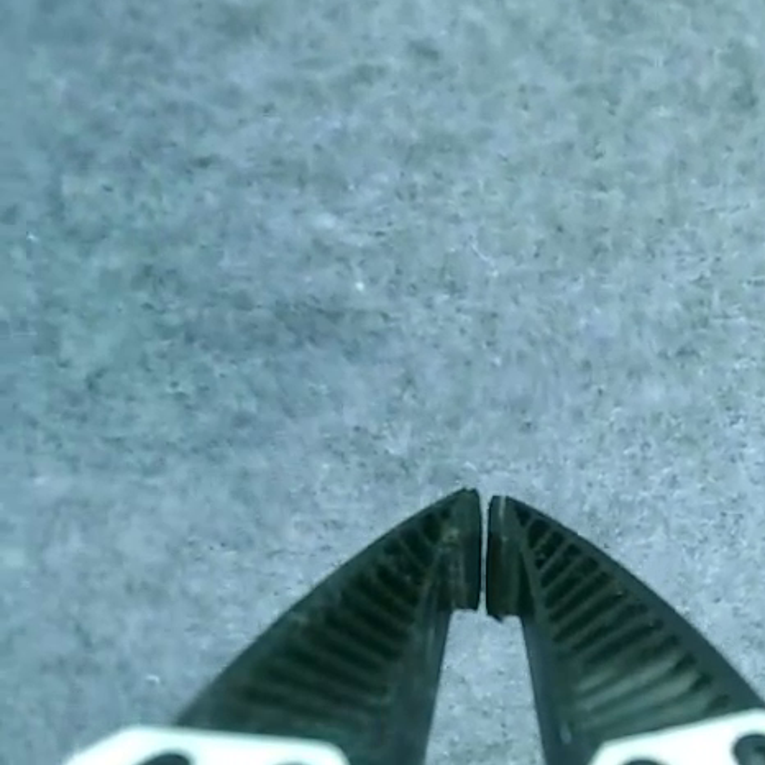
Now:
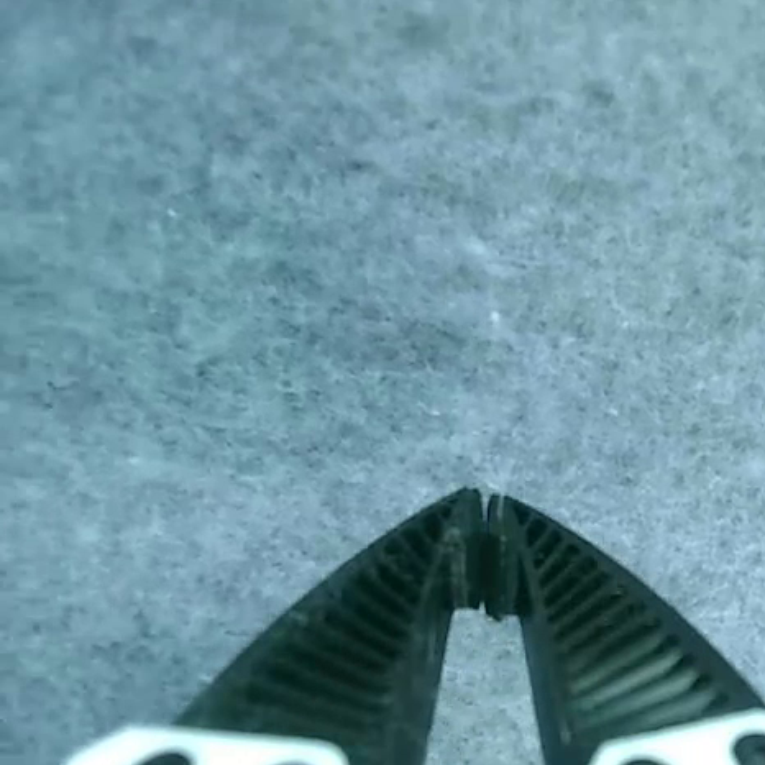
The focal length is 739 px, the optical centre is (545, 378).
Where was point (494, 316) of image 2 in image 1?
[359, 285]
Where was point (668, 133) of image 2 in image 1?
[502, 79]
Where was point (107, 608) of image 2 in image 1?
[46, 626]
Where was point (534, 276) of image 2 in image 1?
[395, 240]
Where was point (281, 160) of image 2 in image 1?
[127, 169]
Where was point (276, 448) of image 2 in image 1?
[176, 449]
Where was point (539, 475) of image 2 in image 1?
[439, 433]
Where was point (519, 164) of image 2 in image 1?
[360, 134]
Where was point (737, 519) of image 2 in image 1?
[646, 446]
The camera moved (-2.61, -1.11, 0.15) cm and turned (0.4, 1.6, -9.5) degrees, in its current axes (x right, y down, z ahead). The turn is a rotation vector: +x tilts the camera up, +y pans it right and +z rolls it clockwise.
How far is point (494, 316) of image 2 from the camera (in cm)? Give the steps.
Match in image 1: (359, 285)
Lens distortion: small
Without the rotation = (359, 285) rotated by (-0.4, -1.6, 9.5) degrees = (355, 258)
Disparity in x = 355 - 494 = -139 px
Pixels from centre = 355 - 545 = -190 px
Depth = (focal length * move right - pixels from centre * move ahead) / disparity = (739 * (-2.61) - (-190) * 0.15) / (-139) = (-1928.79 - (-28.5)) / (-139) = -1900.29 / (-139) = 13.7 cm
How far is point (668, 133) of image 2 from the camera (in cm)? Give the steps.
Match in image 1: (502, 79)
Lens distortion: small
Without the rotation = (502, 79) rotated by (-0.4, -1.6, 9.5) degrees = (531, 80)
Disparity in x = 531 - 668 = -137 px
Pixels from centre = 531 - 545 = -14 px
Depth = (focal length * move right - pixels from centre * move ahead) / disparity = (739 * (-2.61) - (-14) * 0.15) / (-137) = (-1928.79 - (-2.1)) / (-137) = -1926.69 / (-137) = 14.1 cm
